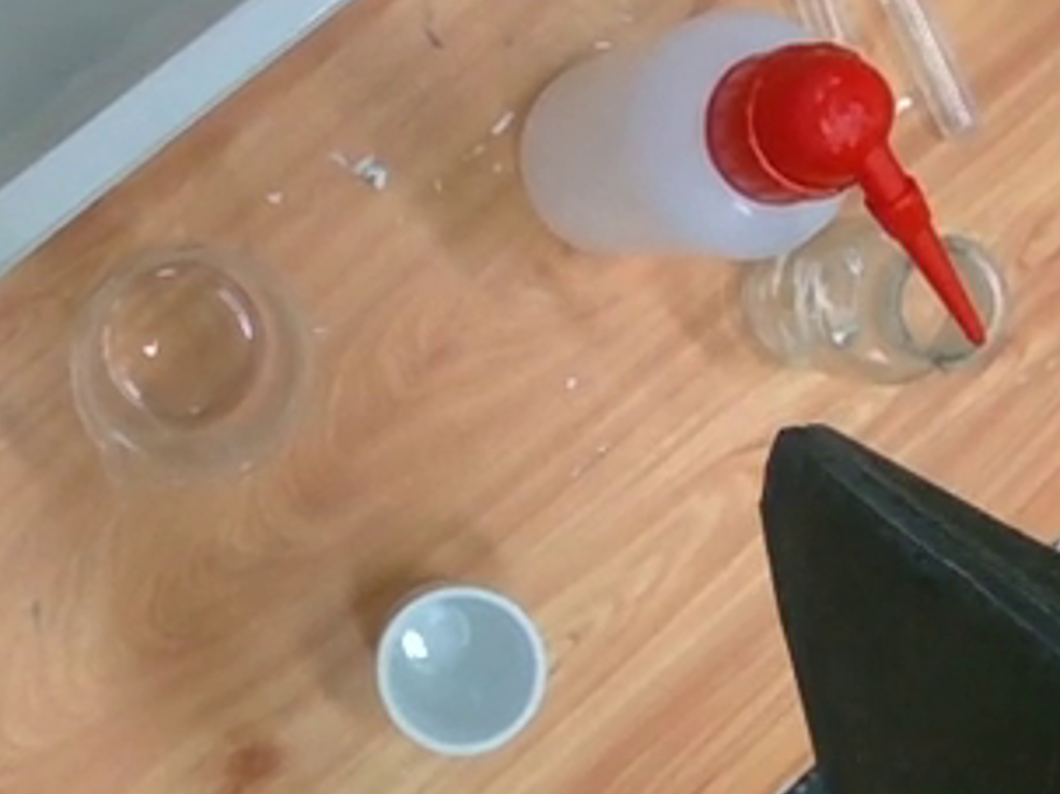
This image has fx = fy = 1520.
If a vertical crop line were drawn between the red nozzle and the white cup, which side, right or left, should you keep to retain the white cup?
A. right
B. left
B
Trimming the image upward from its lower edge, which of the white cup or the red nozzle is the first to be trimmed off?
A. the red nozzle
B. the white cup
B
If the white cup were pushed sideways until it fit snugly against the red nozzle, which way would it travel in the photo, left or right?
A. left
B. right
B
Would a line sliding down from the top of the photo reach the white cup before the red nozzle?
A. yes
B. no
B
